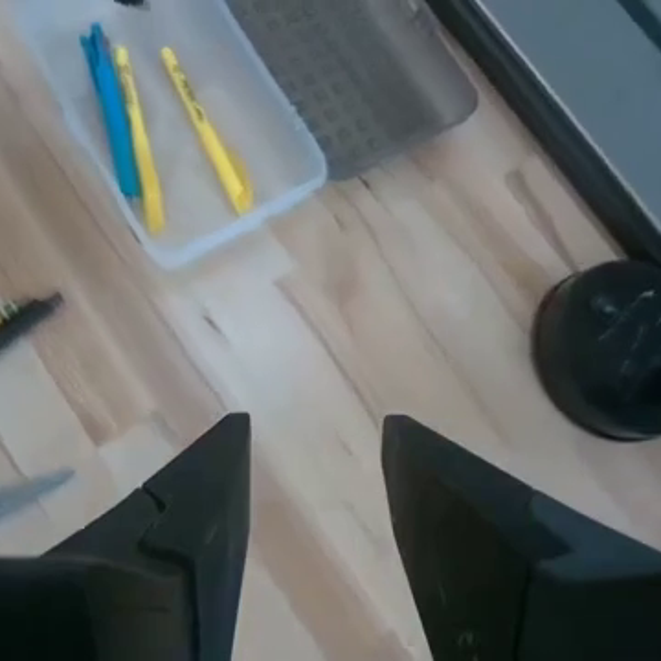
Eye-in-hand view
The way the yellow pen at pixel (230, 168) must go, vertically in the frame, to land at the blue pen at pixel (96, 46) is up.
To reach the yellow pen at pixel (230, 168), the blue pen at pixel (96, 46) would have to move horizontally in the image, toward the right.
